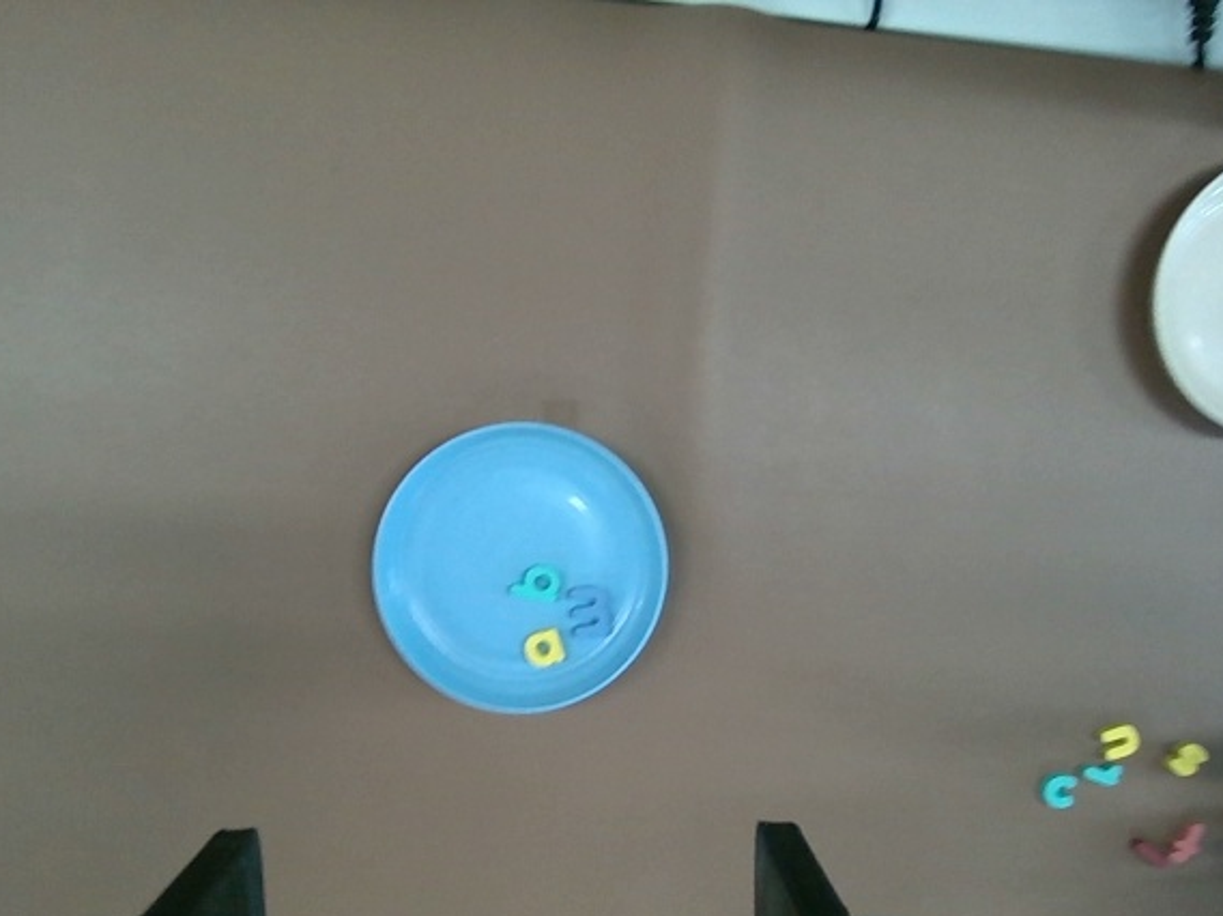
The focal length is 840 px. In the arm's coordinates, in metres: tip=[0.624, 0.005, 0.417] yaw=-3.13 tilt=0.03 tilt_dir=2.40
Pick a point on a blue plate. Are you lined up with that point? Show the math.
Blue plate: pixel (523, 549)
Spot straight below the gripper: (536, 548)
Offset right in the picture: about -0.009 m
Offset up in the picture: about -0.001 m
Picture right, in the arm's axes = (cos(yaw), sin(yaw)) = (cos(-3.13), sin(-3.13)) = (-1.000, -0.012)
Picture up, in the arm's axes = (-sin(yaw), cos(yaw)) = (0.012, -1.000)
Move = offset right * picture right + offset up * picture up = -0.009 * (-1.000, -0.012) + (-0.001) * (0.012, -1.000) = (0.009, 0.001) m
Target = tip + move = (0.624, 0.005) + (0.009, 0.001) = (0.633, 0.006) m
Length of the move = sqrt(0.009^2 + 0.001^2) = 0.009 m
Lined up (within 0.02 m)? 0.009 < 0.02, so yes
